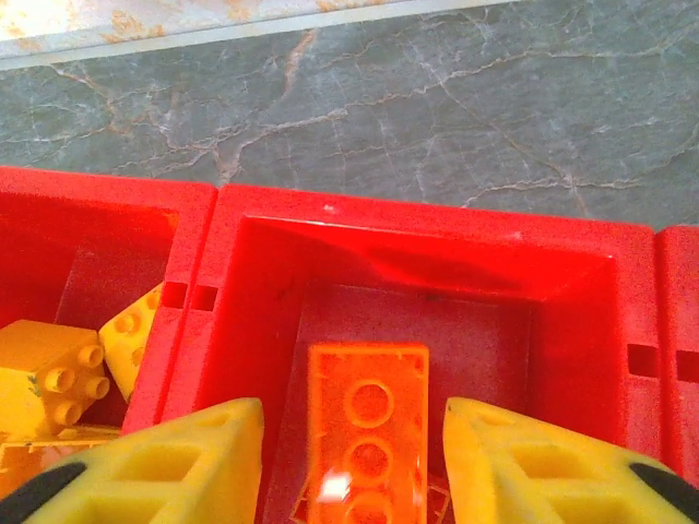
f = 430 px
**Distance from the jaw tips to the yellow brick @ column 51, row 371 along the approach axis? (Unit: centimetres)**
5.6 centimetres

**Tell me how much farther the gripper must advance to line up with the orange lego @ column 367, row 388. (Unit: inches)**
0.7 inches

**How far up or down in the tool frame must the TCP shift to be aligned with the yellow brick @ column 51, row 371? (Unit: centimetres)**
down 3.6 centimetres

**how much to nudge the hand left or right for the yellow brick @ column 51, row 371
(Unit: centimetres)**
left 11.4 centimetres

